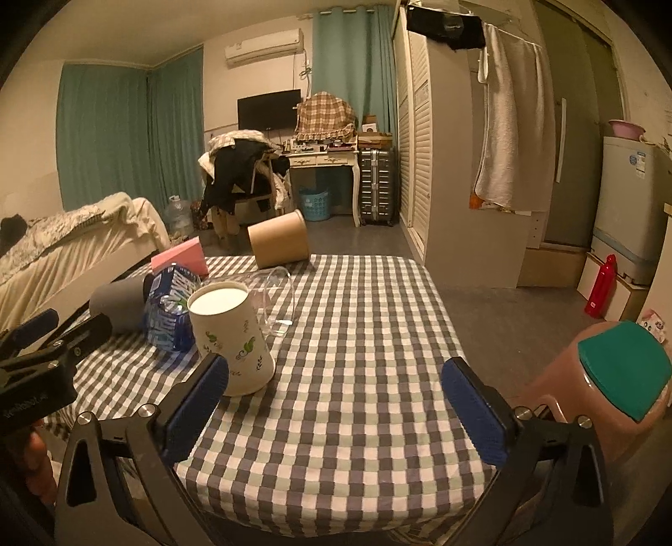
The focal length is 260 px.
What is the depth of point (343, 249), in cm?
188.4
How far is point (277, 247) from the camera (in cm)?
39.0
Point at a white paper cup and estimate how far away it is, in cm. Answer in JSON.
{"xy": [225, 325], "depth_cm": 17.6}
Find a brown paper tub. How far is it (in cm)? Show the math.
Location: (278, 240)
Edge pixels: (251, 246), (306, 233)
Span in pixels = sqrt((306 - 251)^2 + (246 - 233)^2) = 57 px
Real span ≈ 8.7 cm
Distance = focal length * real span / span in pixels = 260 * 8.7 / 57 = 39.7 cm
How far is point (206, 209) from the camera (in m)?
1.821
